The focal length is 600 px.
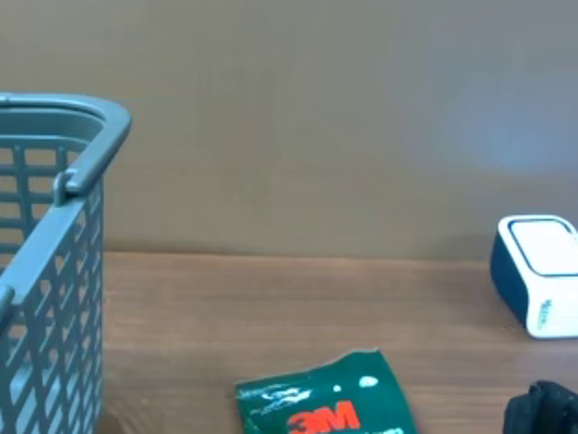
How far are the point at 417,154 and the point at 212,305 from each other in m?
0.302

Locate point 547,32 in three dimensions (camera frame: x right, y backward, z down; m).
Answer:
(0.278, -0.671, -0.200)

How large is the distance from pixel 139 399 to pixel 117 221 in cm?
29.0

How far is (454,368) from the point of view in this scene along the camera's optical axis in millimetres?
613

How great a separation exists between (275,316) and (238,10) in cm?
34.0

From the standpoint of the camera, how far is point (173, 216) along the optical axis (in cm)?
77.0

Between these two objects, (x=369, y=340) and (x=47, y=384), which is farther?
(x=369, y=340)

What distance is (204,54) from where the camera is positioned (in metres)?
0.675

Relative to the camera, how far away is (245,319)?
667 millimetres

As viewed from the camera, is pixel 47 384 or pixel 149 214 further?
pixel 149 214

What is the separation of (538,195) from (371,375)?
14.26 inches

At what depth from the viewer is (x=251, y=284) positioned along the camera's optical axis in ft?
2.388

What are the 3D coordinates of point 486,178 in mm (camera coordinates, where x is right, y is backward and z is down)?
(237, -751, -47)

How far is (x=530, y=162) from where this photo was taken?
741 millimetres

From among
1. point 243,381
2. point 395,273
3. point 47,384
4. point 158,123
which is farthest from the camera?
point 395,273

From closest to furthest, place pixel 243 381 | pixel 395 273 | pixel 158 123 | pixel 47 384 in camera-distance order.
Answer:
pixel 47 384
pixel 243 381
pixel 158 123
pixel 395 273

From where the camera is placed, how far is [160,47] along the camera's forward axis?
26.41 inches

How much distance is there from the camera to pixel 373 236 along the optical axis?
2.579 ft

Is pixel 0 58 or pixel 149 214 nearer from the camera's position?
pixel 0 58

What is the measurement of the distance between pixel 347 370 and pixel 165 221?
1.105 ft

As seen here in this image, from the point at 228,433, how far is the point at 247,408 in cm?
2.6

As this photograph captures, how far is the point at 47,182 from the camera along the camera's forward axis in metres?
0.462

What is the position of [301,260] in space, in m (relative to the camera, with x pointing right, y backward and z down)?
(0.013, -0.781, 0.055)
